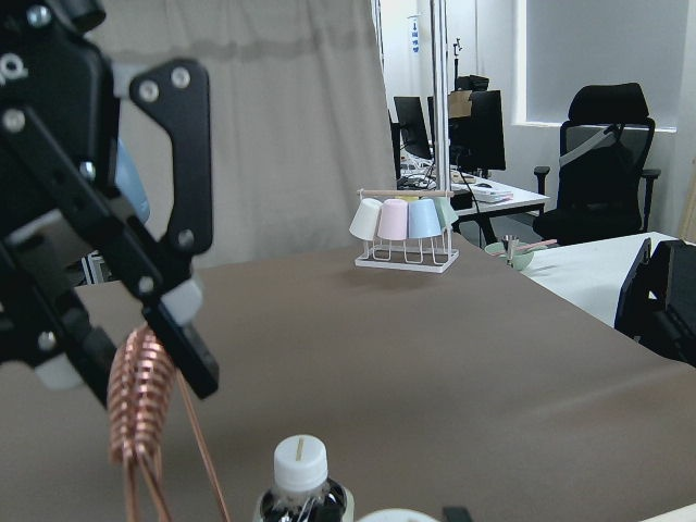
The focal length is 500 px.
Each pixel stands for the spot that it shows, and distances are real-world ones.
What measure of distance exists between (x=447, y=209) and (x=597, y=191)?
2229 mm

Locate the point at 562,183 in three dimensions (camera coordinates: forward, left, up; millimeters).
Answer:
(3123, -1326, 473)

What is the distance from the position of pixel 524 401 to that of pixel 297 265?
0.751 metres

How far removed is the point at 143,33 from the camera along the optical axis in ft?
5.593

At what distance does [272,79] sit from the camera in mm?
1831

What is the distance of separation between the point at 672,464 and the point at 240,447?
488 mm

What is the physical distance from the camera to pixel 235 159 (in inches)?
73.63

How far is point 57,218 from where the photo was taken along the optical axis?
165mm

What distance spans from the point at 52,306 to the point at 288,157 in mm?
1795

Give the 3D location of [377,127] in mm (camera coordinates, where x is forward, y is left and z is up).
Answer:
(1934, -110, 506)

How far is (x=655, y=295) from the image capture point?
2.764ft

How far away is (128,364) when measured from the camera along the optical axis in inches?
6.49

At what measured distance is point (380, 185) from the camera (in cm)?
199.2

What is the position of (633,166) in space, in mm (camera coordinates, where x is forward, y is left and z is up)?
(2922, -1653, 538)

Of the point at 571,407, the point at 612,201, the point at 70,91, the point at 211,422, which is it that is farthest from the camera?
the point at 612,201

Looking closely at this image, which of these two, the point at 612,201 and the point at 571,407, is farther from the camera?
the point at 612,201

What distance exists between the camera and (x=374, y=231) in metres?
1.191

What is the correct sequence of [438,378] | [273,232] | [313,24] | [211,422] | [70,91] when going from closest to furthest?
1. [70,91]
2. [211,422]
3. [438,378]
4. [313,24]
5. [273,232]

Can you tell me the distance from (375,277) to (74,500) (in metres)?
0.736

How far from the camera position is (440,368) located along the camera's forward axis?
2.486 ft

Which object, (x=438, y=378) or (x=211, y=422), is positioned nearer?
(x=211, y=422)

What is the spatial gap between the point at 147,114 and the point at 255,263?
1.199 m

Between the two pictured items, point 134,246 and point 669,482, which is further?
point 669,482
